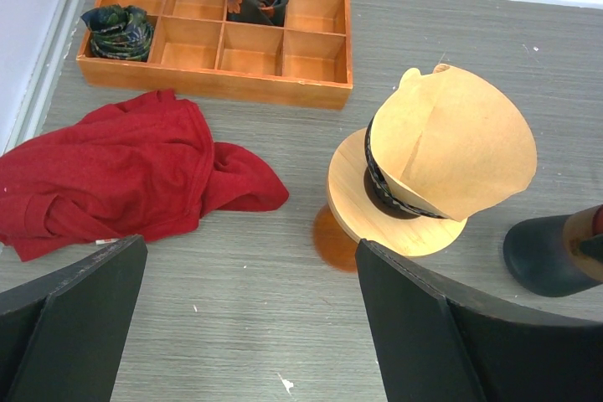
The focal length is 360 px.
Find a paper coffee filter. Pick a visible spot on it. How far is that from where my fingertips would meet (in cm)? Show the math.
Where the fingertips would meet: at (248, 247), depth: about 14.9 cm
Paper coffee filter: at (453, 144), depth: about 26.8 cm
Ahead = object depth - fingertip depth = 26.8 - 14.9 = 11.9 cm
Right of the fingertips: about 15.1 cm
Down from the fingertips: about -6.2 cm
Distance = sqrt(ahead^2 + right^2 + down^2) = sqrt(11.9^2 + 15.1^2 + (-6.2)^2) = 20.2 cm
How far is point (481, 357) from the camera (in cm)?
6.8
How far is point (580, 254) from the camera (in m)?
0.333
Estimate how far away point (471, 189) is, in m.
0.241
